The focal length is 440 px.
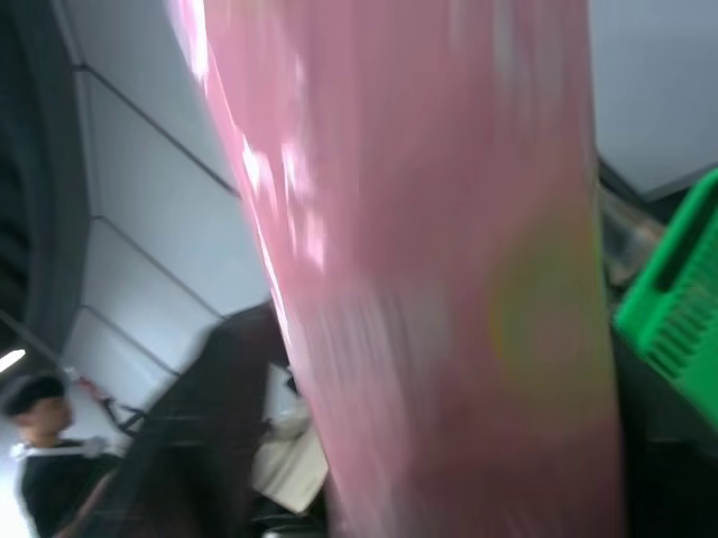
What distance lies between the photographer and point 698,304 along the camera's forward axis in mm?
370

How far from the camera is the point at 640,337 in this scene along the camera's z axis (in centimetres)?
36.6

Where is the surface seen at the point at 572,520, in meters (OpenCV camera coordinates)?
(0.030, 0.035, 0.061)

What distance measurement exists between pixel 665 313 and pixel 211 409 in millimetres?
410

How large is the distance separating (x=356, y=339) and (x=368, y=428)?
0.042 ft

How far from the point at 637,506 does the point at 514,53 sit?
0.210ft

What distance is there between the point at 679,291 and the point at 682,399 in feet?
1.26

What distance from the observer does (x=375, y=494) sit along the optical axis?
63 millimetres

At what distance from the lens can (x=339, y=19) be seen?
2.17 inches

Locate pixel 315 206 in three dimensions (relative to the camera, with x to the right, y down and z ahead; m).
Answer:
(-0.006, -0.008, 0.058)

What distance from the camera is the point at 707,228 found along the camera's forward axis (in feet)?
1.29

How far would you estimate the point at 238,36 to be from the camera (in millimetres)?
57

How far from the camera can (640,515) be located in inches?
2.38

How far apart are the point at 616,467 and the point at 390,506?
0.03 meters

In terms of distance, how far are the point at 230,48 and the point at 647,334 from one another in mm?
406

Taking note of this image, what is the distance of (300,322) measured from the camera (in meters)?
0.06

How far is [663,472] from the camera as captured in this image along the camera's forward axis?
58mm

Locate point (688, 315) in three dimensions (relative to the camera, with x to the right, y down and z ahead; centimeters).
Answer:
(27.6, 3.8, 36.7)
